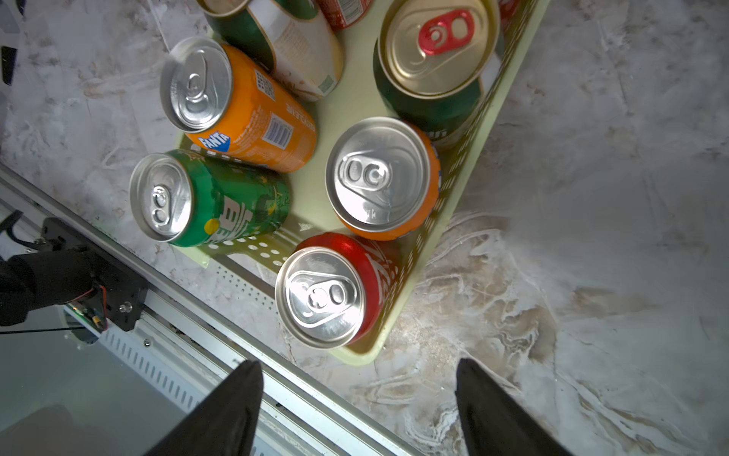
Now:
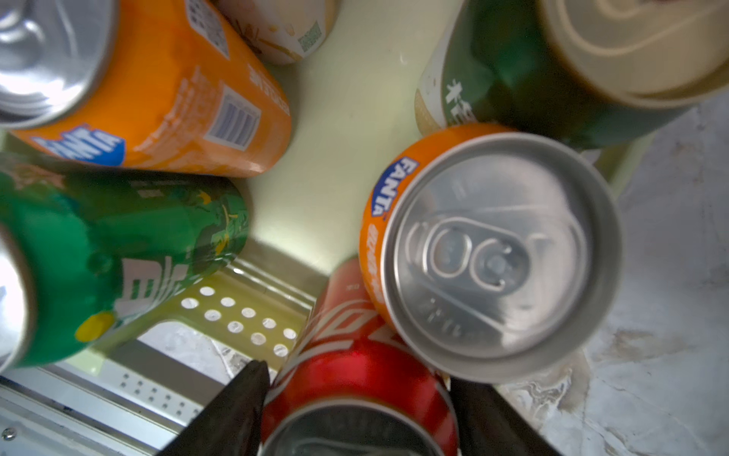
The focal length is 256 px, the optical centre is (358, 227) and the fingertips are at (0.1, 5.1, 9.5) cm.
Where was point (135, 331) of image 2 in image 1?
[225, 251]
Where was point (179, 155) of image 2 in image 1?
[251, 147]
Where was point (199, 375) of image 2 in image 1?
[256, 277]
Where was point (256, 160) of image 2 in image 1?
[292, 157]
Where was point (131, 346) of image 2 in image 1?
[223, 257]
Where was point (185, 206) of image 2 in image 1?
[253, 181]
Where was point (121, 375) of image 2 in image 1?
[217, 267]
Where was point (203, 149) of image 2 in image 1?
[261, 145]
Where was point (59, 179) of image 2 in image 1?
[203, 158]
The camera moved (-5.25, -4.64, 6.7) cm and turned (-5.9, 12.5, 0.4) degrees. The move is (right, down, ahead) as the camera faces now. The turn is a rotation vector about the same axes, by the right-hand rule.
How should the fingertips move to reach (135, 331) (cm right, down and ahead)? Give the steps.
In image 1: (225, 251)
Lens distortion: small
Corrected for the turn = (225, 251) rotated by (5.9, -12.5, -0.4) degrees = (145, 227)
Disparity in y = 227 - 331 = -104 px
Pixels from centre = 227 - 227 = 0 px
Depth = (focal length * move down - pixels from centre * move ahead) / disparity = (256 * (-4.64) - 0 * 6.7) / (-104) = (-1187.84 - 0) / (-104) = -1187.84 / (-104) = 11.4 cm
Right of the camera: about -10.0 cm
Down from the camera: about 4.4 cm
Offset = (right, down, depth) - fingertips = (-10.0, 4.4, 11.4) - (0.1, 5.1, 9.5) = (-10.1, -0.7, 1.9) cm
Would closing now pinch that exact spot? no
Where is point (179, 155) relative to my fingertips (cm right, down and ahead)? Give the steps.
In image 1: (251, 147)
Lens distortion: small, but non-square pixels can throw off triangulation
Estimated depth: about 8.6 cm
Right of the camera = (x - centre x) * depth / focal length = (179 - 358) * 8.6 / 256 = -6.0 cm
Down from the camera = (y - centre y) * depth / focal length = (155 - 227) * 8.6 / 256 = -2.4 cm
Offset = (right, down, depth) - fingertips = (-6.0, -2.4, 8.6) - (0.1, 5.1, 9.5) = (-6.1, -7.5, -0.9) cm
Would closing now pinch that exact spot? no
